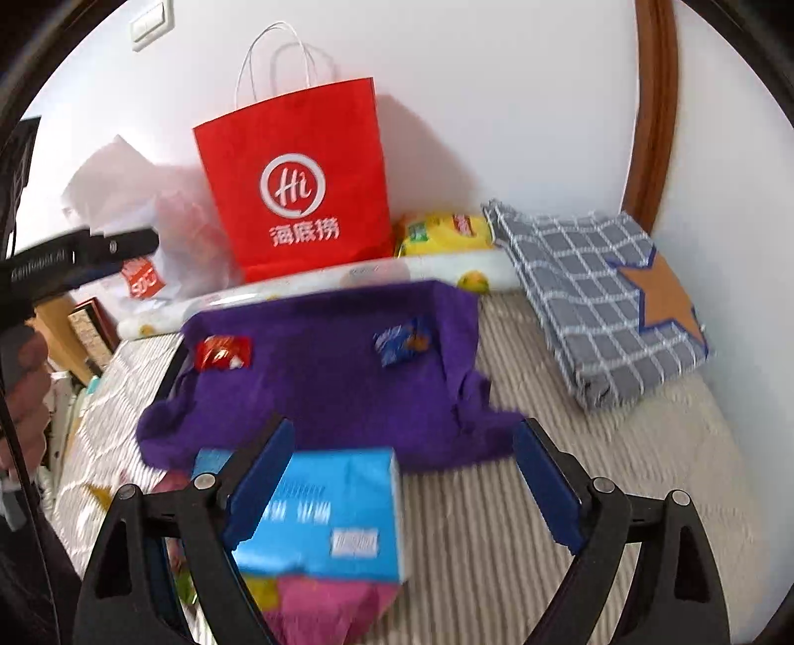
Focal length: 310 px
**Question:** If each object's y is its pixel distance from the top edge of the image, which is farther from zero, the yellow packet located at (442, 233) or the blue-wrapped snack?
(A) the blue-wrapped snack
(B) the yellow packet
**Answer:** (A) the blue-wrapped snack

**Question:** Would turning the camera left swing it away from or toward the folded grey checked cloth located at (596, 298)?
(A) away from
(B) toward
**Answer:** (A) away from

**Question:** After rotating the image 180 degrees, would the blue-wrapped snack be shown lower than the yellow packet located at (442, 233)?
(A) yes
(B) no
**Answer:** (B) no

